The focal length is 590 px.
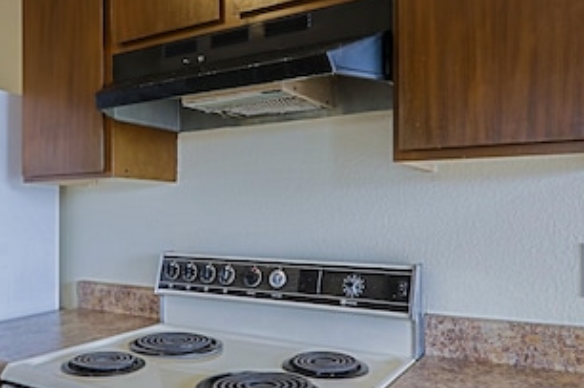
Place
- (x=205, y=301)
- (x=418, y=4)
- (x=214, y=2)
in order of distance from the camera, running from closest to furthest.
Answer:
(x=418, y=4) < (x=214, y=2) < (x=205, y=301)

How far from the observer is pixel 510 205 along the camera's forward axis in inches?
58.9

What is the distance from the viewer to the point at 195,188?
1.91m

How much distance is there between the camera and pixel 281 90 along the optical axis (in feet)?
4.75

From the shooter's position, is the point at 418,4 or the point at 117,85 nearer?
the point at 418,4

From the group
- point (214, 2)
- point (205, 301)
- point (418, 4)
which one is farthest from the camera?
point (205, 301)

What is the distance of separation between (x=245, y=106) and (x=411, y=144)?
49 cm

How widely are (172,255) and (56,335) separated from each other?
1.45ft

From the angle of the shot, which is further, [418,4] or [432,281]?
[432,281]

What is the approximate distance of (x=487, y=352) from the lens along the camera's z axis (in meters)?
1.49

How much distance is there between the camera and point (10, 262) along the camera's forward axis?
1919 mm

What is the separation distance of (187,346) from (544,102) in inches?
39.8

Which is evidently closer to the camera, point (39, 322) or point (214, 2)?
point (214, 2)

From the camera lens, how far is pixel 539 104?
122 cm

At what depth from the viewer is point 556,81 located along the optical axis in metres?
1.21

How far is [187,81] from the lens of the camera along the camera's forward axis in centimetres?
142

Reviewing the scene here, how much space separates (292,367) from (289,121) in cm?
72

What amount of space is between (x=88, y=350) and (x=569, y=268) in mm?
1189

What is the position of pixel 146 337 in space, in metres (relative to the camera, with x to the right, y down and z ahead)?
(-0.43, 0.42, 1.67)

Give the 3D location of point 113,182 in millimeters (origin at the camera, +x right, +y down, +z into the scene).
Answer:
(-652, -42, 2075)

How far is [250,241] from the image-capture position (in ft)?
5.92

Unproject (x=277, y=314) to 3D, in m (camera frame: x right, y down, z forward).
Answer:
(-0.05, 0.35, 1.72)

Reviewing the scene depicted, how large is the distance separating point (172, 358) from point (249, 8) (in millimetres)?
909
